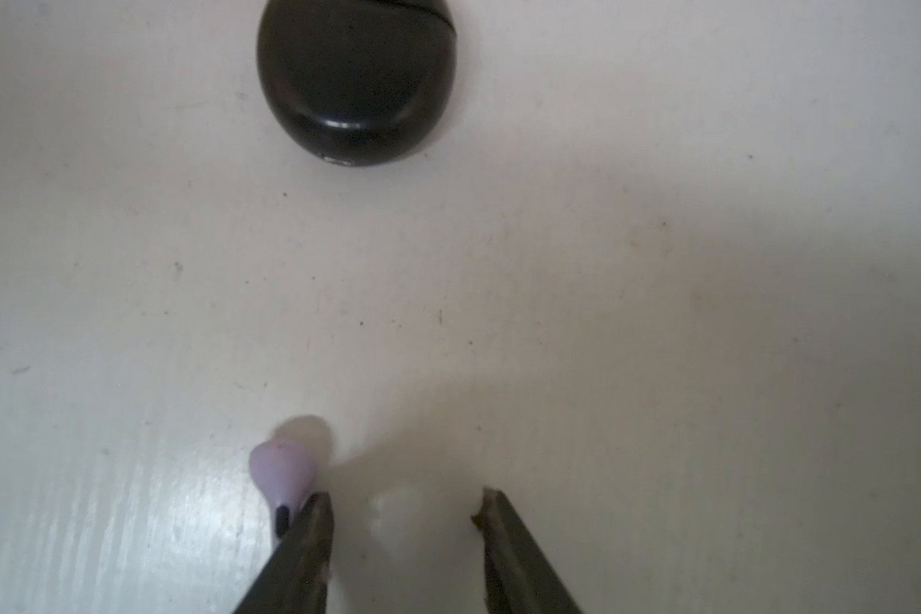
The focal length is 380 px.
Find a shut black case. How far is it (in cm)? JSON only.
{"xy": [356, 71], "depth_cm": 9.0}
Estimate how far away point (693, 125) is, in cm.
10.6
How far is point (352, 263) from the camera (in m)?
0.10
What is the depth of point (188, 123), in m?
0.11
